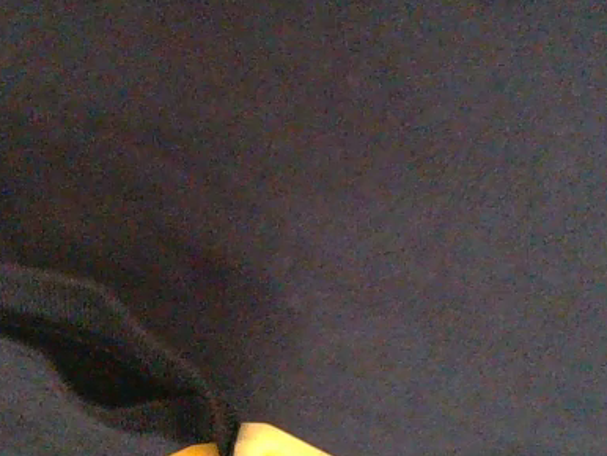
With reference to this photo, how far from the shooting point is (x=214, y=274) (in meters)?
0.133

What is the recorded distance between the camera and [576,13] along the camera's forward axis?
0.134 meters

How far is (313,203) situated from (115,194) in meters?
0.042

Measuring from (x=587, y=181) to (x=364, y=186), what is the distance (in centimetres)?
5.1

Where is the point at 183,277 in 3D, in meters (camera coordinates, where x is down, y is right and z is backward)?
(0.011, -0.026, -0.131)

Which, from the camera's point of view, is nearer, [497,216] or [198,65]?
[198,65]

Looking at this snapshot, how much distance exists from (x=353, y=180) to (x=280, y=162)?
0.016 m

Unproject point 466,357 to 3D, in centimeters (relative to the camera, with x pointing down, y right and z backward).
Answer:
(3.1, 3.8, -15.3)

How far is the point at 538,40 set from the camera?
13.4 cm

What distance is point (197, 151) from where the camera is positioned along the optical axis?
125mm

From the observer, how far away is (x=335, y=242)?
137mm

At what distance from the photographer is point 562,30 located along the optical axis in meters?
0.134

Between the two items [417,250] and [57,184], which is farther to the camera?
[417,250]

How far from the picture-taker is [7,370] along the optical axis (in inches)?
4.83

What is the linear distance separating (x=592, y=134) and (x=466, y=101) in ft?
0.099

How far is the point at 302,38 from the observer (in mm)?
123

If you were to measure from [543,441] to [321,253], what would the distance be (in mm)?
80

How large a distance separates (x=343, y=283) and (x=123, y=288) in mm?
48

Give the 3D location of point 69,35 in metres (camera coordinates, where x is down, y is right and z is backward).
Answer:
(-0.037, -0.044, -0.113)

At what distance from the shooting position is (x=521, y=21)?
0.132 meters

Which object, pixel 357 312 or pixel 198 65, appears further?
pixel 357 312
